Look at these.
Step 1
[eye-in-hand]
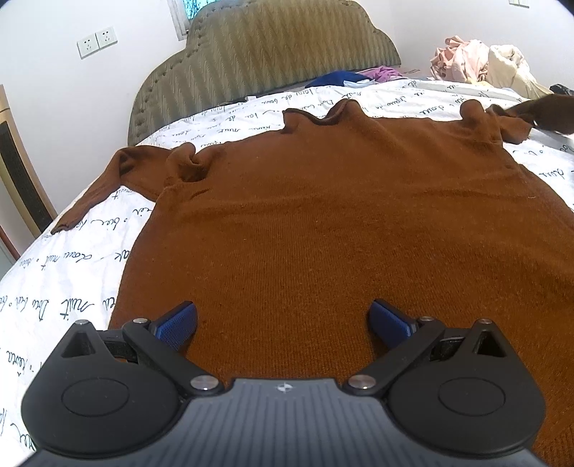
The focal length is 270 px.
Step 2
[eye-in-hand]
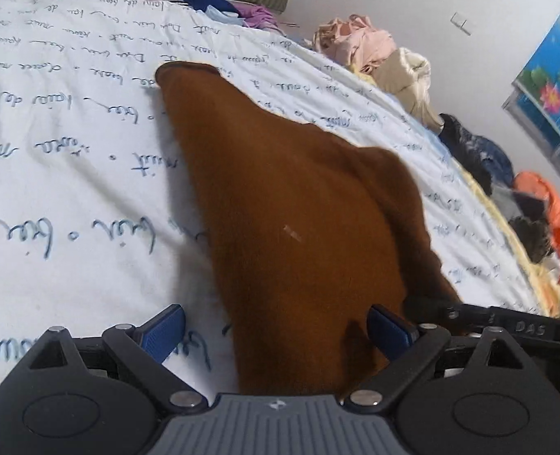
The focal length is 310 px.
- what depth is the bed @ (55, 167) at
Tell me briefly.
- It's roughly 15.1 cm from the lens.
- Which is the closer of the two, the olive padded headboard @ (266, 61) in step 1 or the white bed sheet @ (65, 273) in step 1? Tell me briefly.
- The white bed sheet, by the look of it.
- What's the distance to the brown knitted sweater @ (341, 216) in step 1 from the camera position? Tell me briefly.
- 20.8 cm or so.
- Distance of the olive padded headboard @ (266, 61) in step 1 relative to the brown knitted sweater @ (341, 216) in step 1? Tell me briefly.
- Around 130.9 cm.
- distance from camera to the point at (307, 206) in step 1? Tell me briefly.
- The point at (307, 206) in step 1 sits about 22.8 cm away.
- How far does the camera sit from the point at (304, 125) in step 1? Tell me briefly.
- Roughly 40.1 cm from the viewpoint.
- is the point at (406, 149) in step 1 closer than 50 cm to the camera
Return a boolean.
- true
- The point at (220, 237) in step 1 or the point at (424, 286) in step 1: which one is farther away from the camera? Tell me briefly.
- The point at (220, 237) in step 1, by depth.
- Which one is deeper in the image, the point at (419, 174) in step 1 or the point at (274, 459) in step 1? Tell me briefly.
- The point at (419, 174) in step 1 is further.
